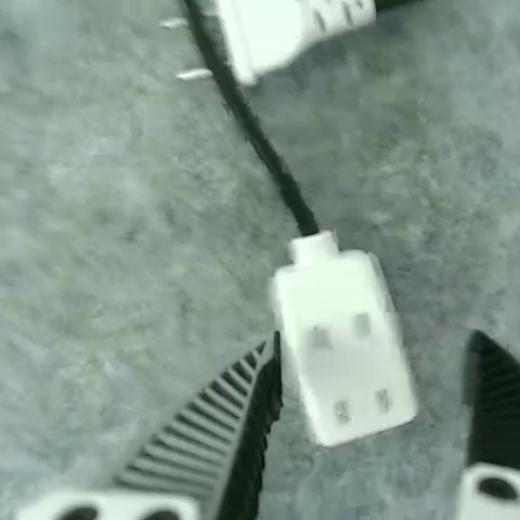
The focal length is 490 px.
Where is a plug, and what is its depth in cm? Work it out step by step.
Pixel: (345, 358)
Edge pixels: (313, 235), (363, 435)
Apparent span = √((363 − 313)² + (435 − 235)²) = 206 px
Physical span ≈ 5.4 cm
Distance from the camera = focal length × physical span / apparent span = 490 × 5.4 / 206 = 12.8 cm
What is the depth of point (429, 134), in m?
0.146
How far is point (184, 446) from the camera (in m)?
0.084
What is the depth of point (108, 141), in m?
0.138
